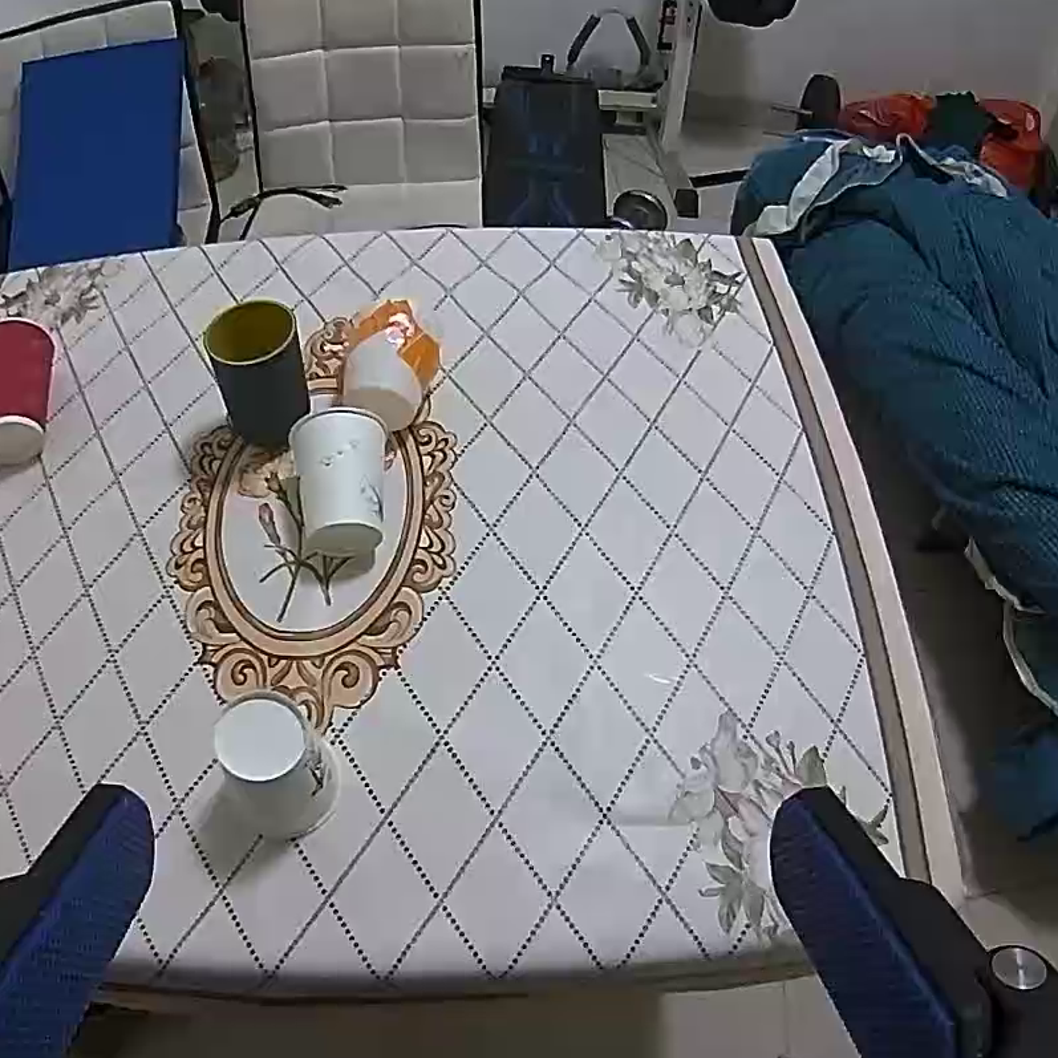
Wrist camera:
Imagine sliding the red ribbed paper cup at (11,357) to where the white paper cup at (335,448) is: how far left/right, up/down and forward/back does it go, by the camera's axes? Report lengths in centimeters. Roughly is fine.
Right by 30 cm, down by 10 cm and back by 6 cm.

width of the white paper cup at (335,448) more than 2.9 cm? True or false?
True.

